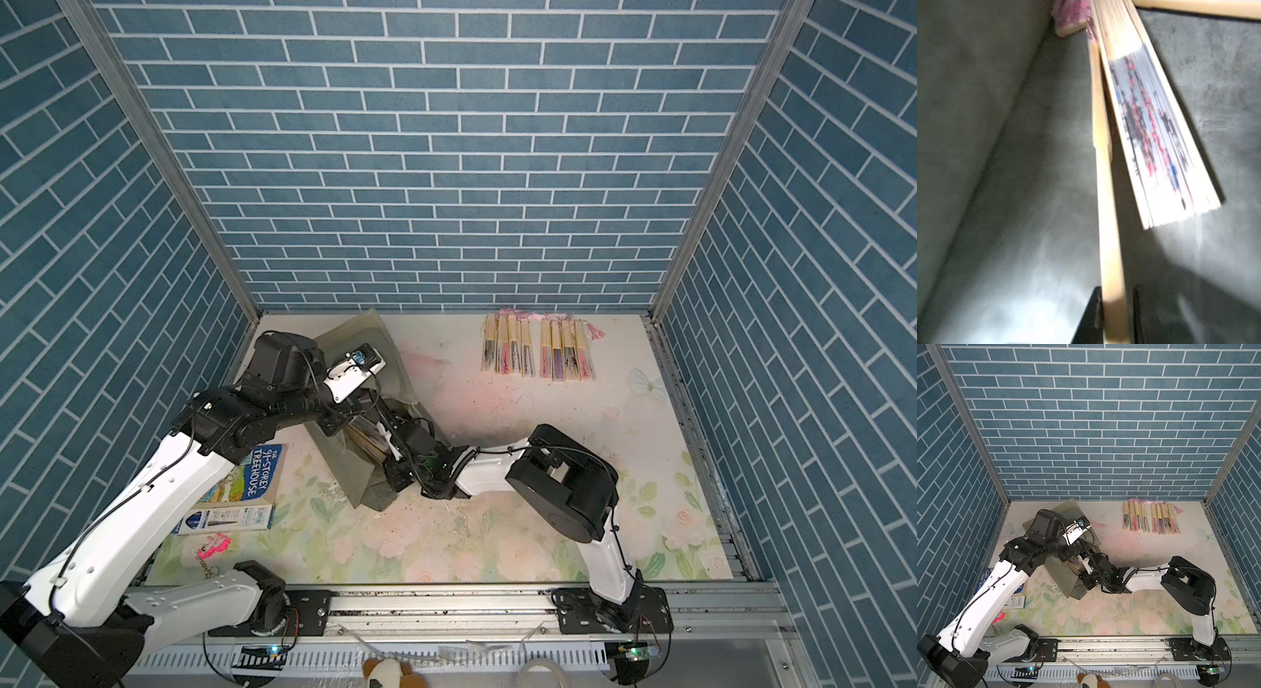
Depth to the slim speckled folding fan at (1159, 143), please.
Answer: 11.8 centimeters
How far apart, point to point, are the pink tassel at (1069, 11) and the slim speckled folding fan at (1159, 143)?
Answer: 13.6 centimeters
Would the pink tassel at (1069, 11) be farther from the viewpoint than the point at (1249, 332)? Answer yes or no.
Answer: yes
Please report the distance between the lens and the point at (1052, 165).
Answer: 14.3 centimeters
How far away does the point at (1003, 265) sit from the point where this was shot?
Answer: 13.0 centimeters
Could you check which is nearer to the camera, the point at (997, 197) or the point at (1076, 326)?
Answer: the point at (1076, 326)
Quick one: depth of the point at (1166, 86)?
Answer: 12.9 centimeters
